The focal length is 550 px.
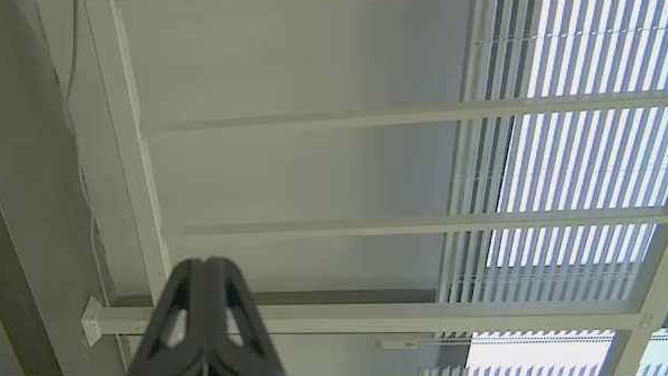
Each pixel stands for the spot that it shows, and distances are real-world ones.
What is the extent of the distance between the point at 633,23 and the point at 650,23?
0.022 m

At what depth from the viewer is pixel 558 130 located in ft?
3.232

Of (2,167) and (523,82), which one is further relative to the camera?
(523,82)

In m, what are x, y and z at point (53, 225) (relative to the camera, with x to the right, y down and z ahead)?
(-0.473, 0.059, 0.867)

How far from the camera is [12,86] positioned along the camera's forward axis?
762mm

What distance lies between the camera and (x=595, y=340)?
117.7 cm

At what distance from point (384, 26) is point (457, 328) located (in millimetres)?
548

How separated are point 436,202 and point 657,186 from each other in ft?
1.111

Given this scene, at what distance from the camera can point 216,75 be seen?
1016mm

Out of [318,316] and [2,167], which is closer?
[2,167]

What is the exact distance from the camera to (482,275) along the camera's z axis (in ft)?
3.702

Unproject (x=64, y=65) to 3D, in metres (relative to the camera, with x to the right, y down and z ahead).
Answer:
(-0.475, -0.227, 0.932)

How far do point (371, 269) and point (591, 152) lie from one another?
434 millimetres

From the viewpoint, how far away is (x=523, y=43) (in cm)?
96.3

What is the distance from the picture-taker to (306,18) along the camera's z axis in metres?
0.985

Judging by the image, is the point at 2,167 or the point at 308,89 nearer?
the point at 2,167

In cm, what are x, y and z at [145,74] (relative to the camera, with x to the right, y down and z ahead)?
(-34.1, -21.3, 99.0)

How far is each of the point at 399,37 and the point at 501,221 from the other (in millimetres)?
350

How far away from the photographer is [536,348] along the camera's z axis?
1184 mm

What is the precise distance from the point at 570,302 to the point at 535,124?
0.363m

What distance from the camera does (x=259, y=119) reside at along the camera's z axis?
83.6 centimetres
